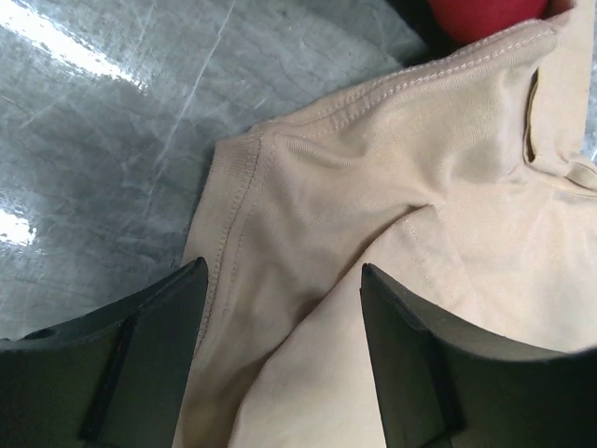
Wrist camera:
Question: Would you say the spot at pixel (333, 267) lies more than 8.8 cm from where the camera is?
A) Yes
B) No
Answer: A) Yes

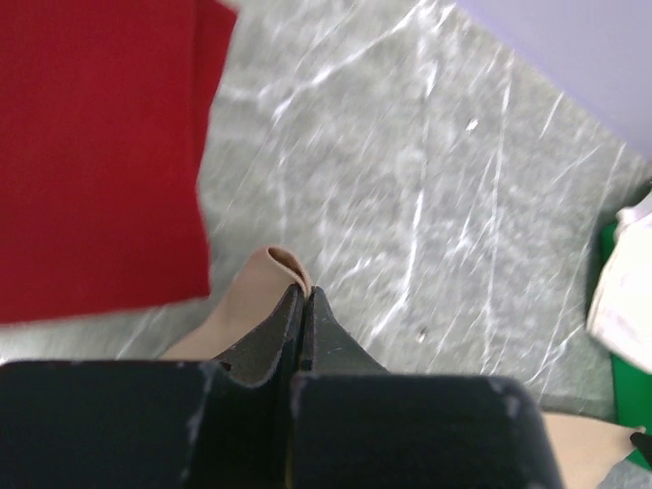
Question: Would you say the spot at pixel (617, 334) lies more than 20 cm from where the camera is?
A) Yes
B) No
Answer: A) Yes

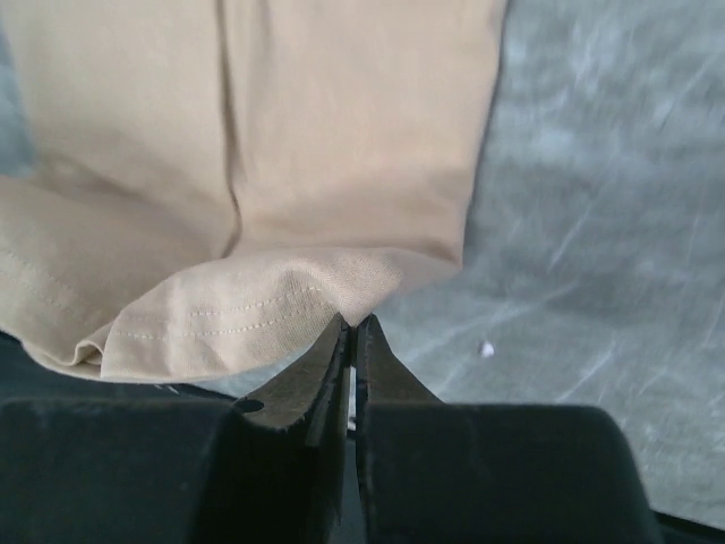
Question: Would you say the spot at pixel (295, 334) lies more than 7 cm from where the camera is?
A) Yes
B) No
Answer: A) Yes

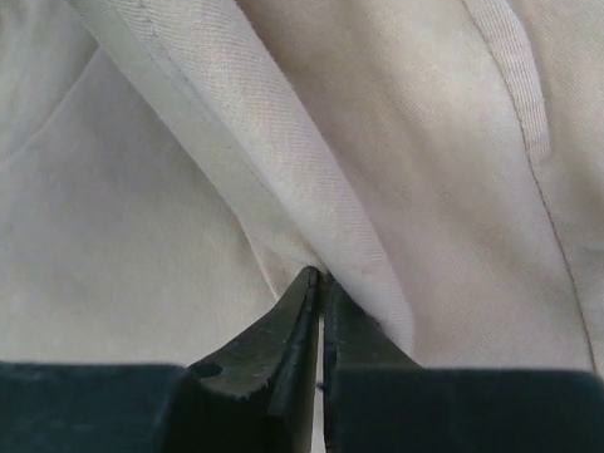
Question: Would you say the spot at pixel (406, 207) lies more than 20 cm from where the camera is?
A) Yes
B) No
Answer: B) No

